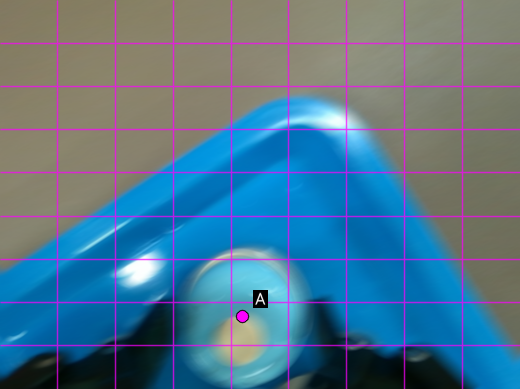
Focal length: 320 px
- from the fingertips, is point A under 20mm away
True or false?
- false
